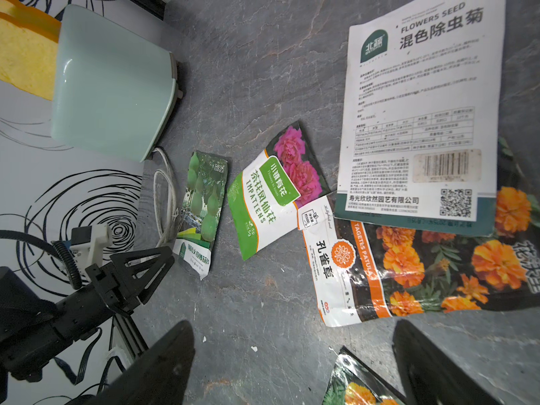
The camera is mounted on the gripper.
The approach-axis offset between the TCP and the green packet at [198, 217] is 25.7 cm.
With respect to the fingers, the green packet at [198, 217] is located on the left.
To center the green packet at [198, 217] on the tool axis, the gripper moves 15.9 cm to the left and 9.8 cm down.
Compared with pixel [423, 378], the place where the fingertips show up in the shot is higher.
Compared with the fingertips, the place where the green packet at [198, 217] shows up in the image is higher.
